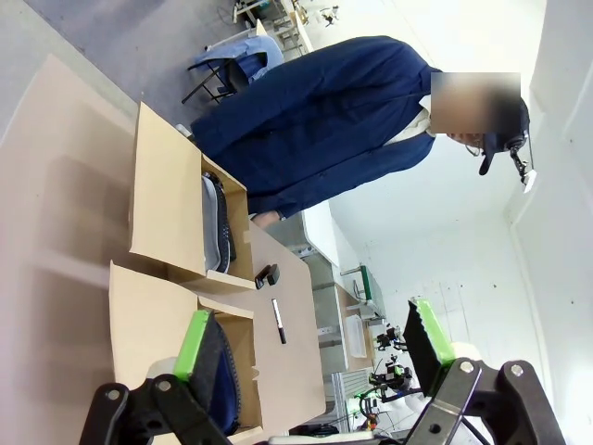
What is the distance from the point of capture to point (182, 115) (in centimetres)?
207.5

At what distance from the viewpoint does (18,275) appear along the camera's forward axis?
29.8 cm

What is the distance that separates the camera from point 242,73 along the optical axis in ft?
7.55

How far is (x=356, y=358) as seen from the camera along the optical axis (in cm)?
206.5

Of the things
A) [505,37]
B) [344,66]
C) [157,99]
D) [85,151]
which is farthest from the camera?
[505,37]

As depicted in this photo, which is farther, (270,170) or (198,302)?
(270,170)

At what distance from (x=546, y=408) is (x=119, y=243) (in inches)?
21.37

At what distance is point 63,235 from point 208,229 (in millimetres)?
271

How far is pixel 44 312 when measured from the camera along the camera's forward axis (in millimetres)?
321

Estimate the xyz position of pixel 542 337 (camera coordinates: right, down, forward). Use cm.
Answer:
(259.5, 116.4, 273.2)

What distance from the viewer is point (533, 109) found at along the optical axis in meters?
2.72

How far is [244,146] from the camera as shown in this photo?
88.0cm

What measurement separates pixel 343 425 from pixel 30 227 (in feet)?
6.61

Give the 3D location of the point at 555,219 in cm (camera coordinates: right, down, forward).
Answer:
(252.8, -8.0, 259.0)

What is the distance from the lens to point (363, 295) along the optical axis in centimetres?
234.0

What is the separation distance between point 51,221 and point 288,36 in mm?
3792

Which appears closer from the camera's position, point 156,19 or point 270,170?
point 270,170

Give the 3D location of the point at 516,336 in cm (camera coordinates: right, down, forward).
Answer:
(229.5, 114.1, 284.7)

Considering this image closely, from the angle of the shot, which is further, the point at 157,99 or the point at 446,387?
the point at 157,99

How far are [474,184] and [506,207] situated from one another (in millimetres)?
675

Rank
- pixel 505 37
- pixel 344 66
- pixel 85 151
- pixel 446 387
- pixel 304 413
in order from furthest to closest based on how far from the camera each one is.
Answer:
pixel 505 37 > pixel 304 413 > pixel 344 66 > pixel 85 151 > pixel 446 387

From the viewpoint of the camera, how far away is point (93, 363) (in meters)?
0.37

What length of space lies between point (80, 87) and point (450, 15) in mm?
3289
